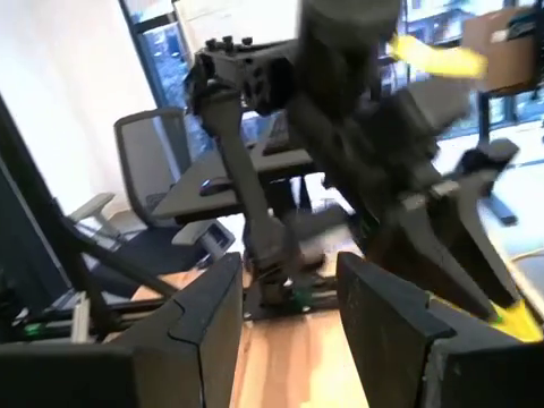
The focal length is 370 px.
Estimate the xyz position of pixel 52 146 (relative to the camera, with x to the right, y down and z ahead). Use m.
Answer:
(-2.042, -0.533, 3.327)

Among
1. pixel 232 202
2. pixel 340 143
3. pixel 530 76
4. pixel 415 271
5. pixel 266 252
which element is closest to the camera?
pixel 415 271

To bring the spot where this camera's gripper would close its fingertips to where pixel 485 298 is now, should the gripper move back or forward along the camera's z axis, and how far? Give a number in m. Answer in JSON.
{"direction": "forward", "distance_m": 0.100}

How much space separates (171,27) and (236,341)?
3.809 metres

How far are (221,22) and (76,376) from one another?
3.243 m

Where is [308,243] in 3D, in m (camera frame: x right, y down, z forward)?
(0.021, 0.022, 0.212)

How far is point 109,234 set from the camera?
1819 millimetres

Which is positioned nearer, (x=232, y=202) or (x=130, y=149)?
(x=232, y=202)

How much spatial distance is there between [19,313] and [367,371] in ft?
3.095

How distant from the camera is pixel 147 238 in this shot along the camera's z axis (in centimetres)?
173.3

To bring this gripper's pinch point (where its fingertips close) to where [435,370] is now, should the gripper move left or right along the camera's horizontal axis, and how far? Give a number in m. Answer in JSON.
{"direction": "right", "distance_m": 0.019}

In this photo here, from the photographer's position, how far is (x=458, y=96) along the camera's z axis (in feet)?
0.723

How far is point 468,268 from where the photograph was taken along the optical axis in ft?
0.754

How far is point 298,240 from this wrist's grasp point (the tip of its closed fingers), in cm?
10.1

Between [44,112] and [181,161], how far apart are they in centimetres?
230.5

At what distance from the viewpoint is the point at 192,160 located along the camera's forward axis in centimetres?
162.7

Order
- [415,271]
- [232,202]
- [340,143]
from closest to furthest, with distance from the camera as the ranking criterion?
[415,271] < [340,143] < [232,202]

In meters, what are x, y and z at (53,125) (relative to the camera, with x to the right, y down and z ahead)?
(-2.037, -0.735, 3.335)

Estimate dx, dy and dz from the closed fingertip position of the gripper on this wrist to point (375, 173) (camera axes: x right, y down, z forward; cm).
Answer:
(6.2, -3.8, 13.6)

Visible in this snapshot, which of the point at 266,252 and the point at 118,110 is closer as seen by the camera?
the point at 266,252

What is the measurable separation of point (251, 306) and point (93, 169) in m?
3.521

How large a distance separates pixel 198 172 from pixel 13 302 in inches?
28.61

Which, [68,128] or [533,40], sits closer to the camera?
[533,40]

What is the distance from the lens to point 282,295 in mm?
657

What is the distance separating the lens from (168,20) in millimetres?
3365

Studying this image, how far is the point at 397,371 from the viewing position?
0.070 metres

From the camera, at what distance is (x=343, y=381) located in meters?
0.512
